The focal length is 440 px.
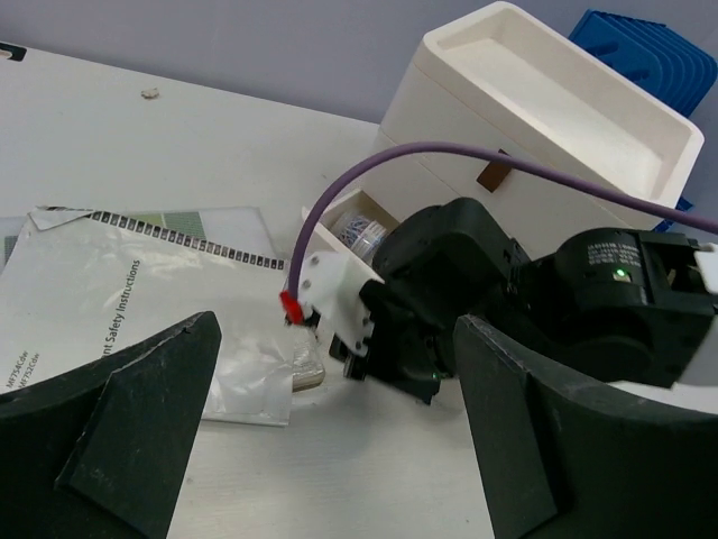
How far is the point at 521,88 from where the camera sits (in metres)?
0.448

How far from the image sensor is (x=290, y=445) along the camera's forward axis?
15.18 inches

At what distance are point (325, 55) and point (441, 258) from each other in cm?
57.4

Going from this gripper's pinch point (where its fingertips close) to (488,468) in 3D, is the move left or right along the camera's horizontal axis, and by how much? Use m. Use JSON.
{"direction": "right", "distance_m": 0.041}

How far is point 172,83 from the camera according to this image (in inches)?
25.31

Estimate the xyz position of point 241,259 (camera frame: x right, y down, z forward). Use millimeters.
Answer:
(-117, -15, 476)

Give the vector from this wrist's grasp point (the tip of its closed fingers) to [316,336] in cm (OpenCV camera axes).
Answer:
(-3.0, 4.8, 31.2)

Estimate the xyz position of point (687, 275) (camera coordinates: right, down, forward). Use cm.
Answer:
(17.2, 0.1, 22.3)

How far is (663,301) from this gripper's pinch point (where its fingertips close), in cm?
16.2

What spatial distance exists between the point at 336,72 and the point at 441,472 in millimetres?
609

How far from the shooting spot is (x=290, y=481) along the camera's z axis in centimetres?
36.7

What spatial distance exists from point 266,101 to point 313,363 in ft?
1.514

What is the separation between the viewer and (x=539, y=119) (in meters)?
0.415

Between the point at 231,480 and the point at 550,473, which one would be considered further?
the point at 231,480

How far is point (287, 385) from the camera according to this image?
1.321 ft

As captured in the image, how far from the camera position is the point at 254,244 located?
20.05 inches

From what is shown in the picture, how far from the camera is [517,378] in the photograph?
93 mm

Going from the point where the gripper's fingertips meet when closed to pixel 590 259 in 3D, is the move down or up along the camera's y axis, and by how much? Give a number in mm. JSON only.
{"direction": "up", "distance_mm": 24}

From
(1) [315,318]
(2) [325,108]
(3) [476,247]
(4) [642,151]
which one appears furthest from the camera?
(2) [325,108]

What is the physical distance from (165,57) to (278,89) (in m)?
0.174

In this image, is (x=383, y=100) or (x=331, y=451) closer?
(x=331, y=451)

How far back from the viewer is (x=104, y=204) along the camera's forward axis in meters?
0.468

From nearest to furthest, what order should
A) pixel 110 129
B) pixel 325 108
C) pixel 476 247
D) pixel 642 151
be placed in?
pixel 476 247 < pixel 642 151 < pixel 110 129 < pixel 325 108

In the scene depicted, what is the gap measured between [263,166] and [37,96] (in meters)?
0.280

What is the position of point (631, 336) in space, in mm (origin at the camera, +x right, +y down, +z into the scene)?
(134, 30, 209)

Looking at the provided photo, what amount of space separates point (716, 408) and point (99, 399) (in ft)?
2.687
